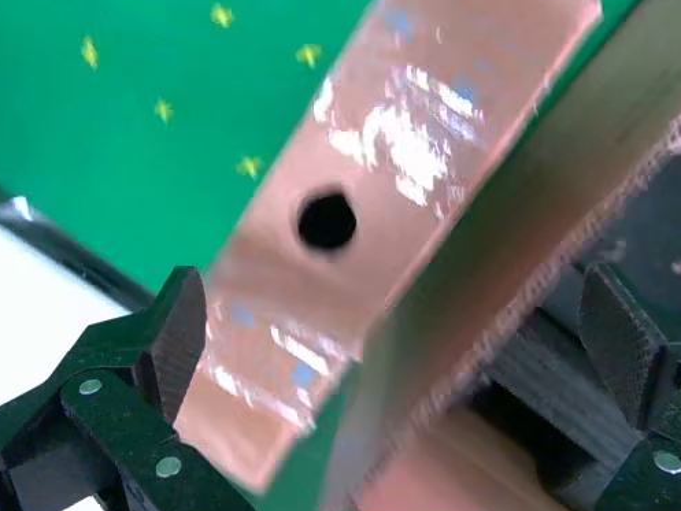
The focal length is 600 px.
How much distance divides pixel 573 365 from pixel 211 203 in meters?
0.291

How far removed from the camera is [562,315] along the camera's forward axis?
1.381 ft

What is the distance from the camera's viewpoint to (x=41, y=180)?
482 millimetres

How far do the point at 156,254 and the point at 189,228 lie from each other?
0.121ft

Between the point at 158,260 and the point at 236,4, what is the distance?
207 millimetres

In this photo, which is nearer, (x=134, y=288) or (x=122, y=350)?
(x=122, y=350)

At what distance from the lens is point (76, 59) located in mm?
448

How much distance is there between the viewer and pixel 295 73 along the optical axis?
42.7 centimetres

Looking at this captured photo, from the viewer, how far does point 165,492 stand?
8.0 centimetres

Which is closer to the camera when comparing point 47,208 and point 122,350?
point 122,350

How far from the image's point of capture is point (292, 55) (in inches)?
16.66

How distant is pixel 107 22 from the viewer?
0.435 m

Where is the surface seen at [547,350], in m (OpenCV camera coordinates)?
(0.142, 0.065, 0.407)

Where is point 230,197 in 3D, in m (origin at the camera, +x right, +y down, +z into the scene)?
(-0.084, -0.044, 0.463)

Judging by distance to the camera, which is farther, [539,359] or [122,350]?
[539,359]

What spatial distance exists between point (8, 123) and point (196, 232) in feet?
0.557

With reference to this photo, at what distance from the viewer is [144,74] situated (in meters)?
0.444

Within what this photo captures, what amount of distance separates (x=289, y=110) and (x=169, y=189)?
11.5cm

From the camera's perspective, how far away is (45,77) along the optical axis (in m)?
0.456

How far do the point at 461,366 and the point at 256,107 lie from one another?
0.962 ft

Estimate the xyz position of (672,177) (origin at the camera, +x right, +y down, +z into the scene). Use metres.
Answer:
(0.236, -0.056, 0.416)
